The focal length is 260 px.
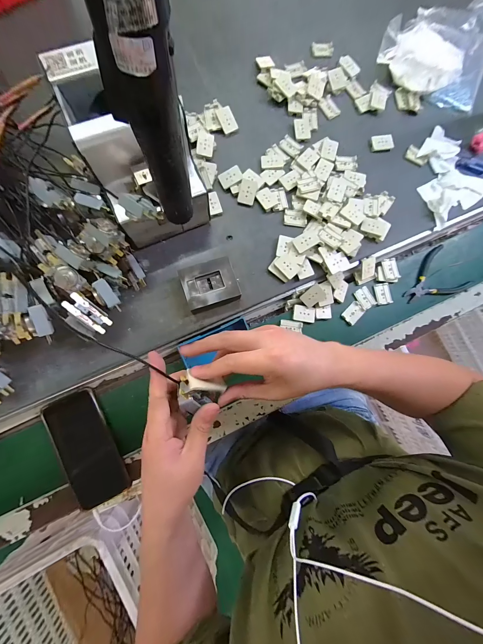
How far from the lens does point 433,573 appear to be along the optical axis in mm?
196

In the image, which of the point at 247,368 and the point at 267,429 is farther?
the point at 267,429

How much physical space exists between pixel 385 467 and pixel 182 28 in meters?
0.787

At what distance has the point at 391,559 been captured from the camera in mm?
217

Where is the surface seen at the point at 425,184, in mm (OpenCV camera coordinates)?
(329, -245, 458)

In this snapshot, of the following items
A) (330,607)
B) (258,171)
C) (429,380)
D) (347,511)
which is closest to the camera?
(330,607)

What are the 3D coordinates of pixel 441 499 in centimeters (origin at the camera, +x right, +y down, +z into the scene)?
(18.4, 16.4, 23.7)

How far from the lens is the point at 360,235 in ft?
1.353

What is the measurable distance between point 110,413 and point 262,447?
260 millimetres

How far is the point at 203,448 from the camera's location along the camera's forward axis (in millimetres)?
245

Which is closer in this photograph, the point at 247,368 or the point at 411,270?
the point at 247,368

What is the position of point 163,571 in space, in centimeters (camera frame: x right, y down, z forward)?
(-7.5, 23.9, 24.6)

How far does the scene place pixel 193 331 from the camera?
400mm

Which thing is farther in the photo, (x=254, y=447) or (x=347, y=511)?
(x=254, y=447)

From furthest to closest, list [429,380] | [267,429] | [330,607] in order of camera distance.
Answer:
1. [267,429]
2. [429,380]
3. [330,607]

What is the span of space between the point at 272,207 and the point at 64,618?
1.124 meters

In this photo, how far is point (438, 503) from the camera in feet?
0.769

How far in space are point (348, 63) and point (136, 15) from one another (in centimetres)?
52.6

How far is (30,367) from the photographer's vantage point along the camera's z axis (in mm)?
362

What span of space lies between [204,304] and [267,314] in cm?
12.6

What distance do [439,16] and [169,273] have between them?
70.3 centimetres

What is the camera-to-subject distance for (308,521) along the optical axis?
0.284m

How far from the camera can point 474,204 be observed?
0.457m
